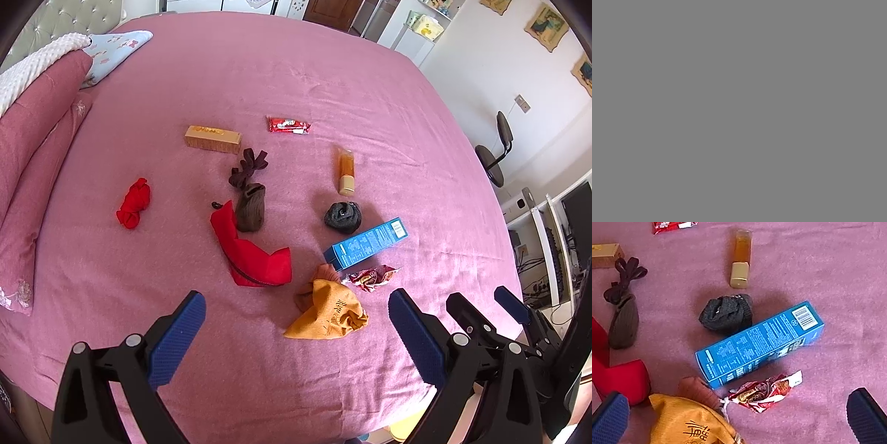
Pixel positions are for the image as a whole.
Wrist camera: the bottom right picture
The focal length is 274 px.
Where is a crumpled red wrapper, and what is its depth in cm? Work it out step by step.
Pixel: (765, 390)
Endpoints: (759, 381), (766, 410)
Apparent size = √((766 − 759)² + (410 − 381)²) = 30 px
Physical size ≈ 3.8 cm
Distance from the camera = focal length × physical size / apparent size = 274 × 3.8 / 30 = 34.7 cm
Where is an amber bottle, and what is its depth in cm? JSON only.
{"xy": [740, 258], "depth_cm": 46.5}
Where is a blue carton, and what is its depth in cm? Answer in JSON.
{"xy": [760, 345], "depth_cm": 35.1}
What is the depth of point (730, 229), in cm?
53.8
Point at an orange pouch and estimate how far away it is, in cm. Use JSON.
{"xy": [691, 441], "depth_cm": 29.7}
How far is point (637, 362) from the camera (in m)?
0.338
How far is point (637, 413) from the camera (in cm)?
35.8
